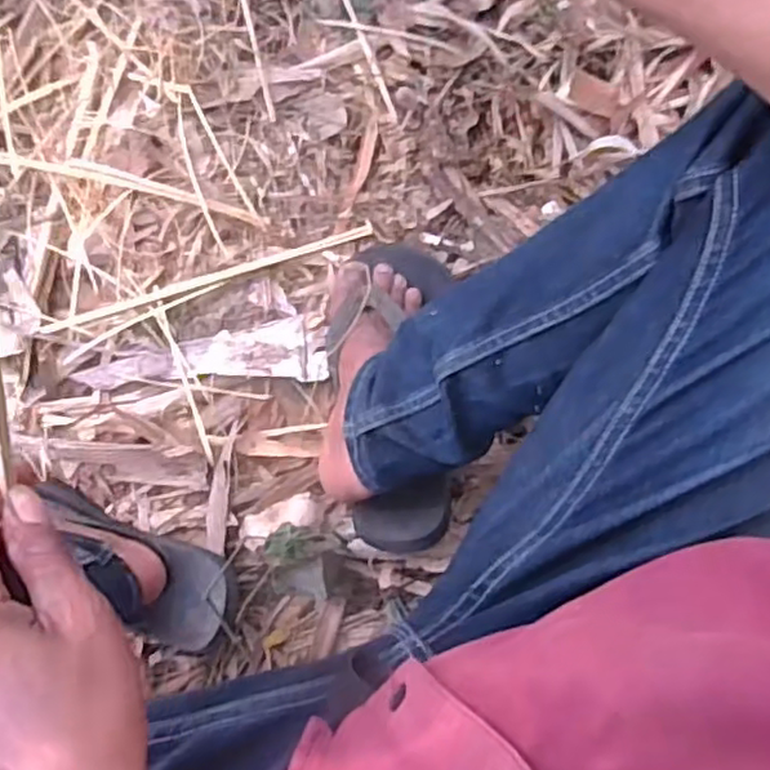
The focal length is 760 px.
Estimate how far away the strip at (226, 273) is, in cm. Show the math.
Endpoints: (36, 334), (372, 228)
Real size ≈ 31.2 cm
Size in the image = √((372 − 36)² + (334 − 228)²) = 352 px
Distance = focal length × real size / size in the image = 760 × 31.2 / 352 = 67.4 cm
